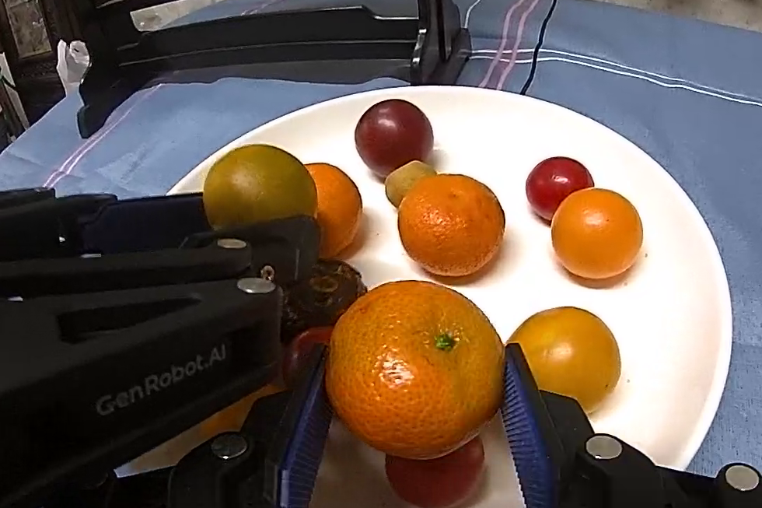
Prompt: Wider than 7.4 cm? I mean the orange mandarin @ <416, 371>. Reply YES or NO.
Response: NO

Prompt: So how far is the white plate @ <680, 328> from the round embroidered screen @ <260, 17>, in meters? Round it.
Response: 0.36 m

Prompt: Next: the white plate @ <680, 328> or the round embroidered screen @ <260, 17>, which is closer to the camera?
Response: the white plate

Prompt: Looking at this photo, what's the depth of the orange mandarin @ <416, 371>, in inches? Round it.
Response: 4 in

